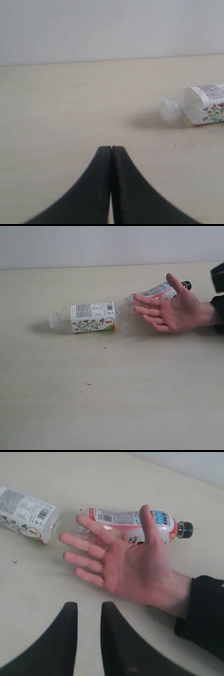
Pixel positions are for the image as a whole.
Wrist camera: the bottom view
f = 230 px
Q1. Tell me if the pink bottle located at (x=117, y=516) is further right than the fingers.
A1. Yes.

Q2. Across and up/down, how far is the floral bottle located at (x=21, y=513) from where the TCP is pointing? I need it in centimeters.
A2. Left 10.9cm, up 0.2cm.

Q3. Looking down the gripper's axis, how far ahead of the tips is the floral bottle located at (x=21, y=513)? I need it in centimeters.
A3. Approximately 29.1cm.

